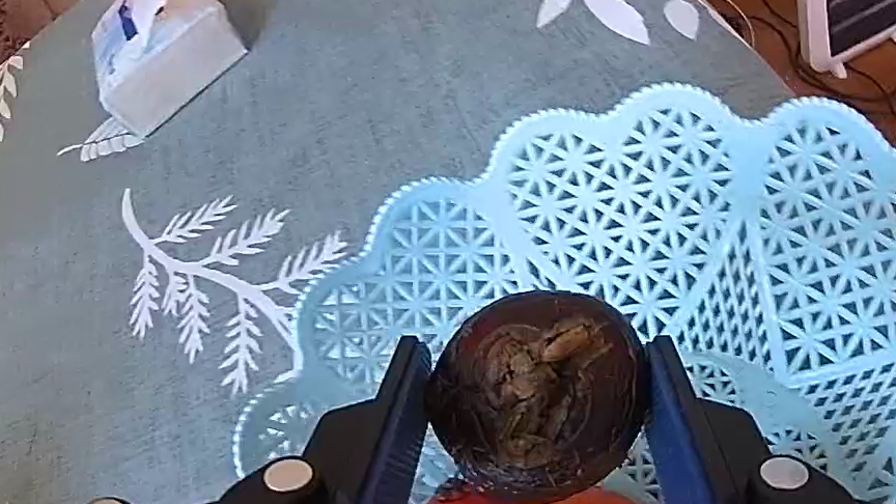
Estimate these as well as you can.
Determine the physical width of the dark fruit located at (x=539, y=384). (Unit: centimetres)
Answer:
4.0 centimetres
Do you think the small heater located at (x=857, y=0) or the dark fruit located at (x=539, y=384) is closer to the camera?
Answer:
the dark fruit
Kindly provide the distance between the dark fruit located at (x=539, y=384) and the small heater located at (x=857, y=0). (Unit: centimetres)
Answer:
124.9 centimetres
